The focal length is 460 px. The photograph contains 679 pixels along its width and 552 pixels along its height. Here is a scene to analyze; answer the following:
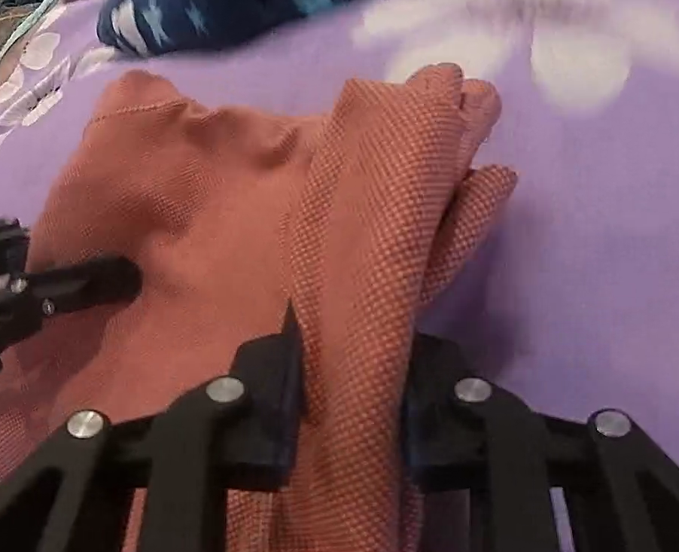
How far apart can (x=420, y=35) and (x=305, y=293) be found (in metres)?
0.207

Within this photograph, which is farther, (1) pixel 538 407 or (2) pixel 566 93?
(2) pixel 566 93

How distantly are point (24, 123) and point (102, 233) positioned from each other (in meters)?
0.413

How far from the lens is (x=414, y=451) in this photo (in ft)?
0.250

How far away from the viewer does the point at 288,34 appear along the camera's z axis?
1.018ft

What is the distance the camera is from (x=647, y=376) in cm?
11.3

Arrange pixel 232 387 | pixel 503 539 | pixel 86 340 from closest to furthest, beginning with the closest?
pixel 503 539, pixel 232 387, pixel 86 340

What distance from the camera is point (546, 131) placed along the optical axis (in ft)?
0.566

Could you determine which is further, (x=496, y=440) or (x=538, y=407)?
(x=538, y=407)

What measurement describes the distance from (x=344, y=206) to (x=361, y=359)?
0.125 ft

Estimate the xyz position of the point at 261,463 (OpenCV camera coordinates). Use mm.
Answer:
(-13, 32, 73)

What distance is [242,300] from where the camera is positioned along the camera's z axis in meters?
0.153

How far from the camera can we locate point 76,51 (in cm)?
57.2

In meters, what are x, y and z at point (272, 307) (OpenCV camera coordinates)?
(-0.021, 0.010, 0.147)

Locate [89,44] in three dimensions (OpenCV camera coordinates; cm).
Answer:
(-39.1, -33.4, 56.8)

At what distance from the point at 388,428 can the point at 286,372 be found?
23mm

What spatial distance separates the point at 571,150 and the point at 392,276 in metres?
0.117

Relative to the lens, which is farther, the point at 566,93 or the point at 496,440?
the point at 566,93

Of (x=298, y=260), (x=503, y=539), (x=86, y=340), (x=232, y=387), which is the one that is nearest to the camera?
(x=503, y=539)

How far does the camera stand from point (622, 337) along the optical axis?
0.400 ft

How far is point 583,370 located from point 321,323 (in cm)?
8.0

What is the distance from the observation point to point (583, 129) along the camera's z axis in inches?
6.57

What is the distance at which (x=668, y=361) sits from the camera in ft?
0.368
